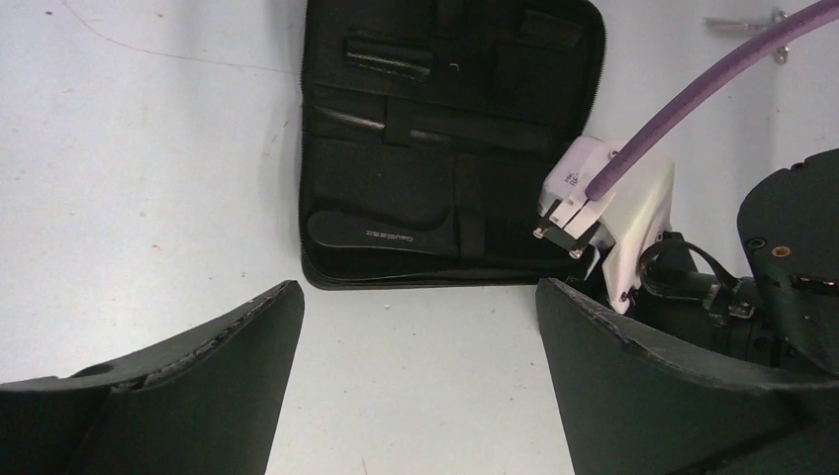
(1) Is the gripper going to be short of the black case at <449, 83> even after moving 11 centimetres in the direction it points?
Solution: Yes
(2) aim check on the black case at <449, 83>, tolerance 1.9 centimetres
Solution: No
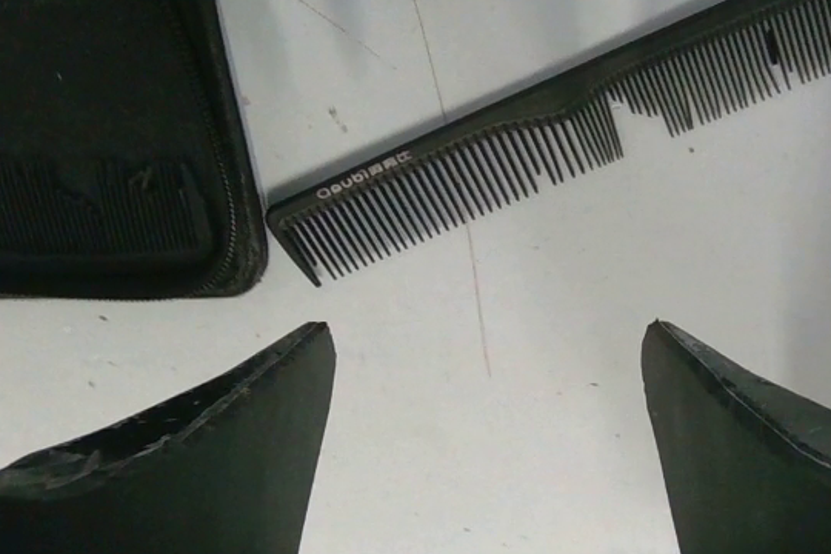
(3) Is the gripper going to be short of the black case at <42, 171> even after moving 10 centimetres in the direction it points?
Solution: No
